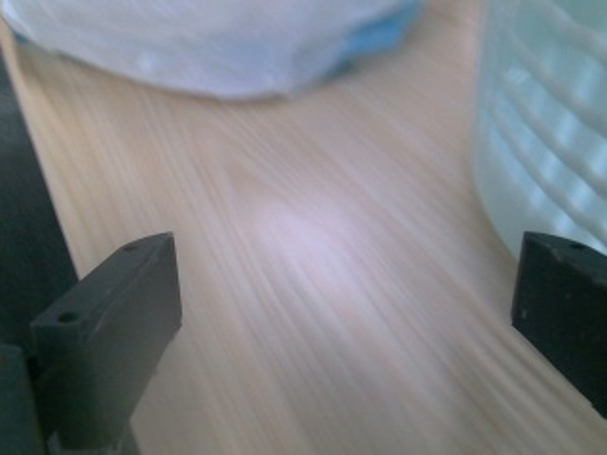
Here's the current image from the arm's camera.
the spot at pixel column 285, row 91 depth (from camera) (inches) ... 8.2
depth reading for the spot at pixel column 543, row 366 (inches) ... 4.7
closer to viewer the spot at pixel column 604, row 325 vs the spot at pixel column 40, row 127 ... spot at pixel column 604, row 325
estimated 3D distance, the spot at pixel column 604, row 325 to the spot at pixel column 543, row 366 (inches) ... 2.4
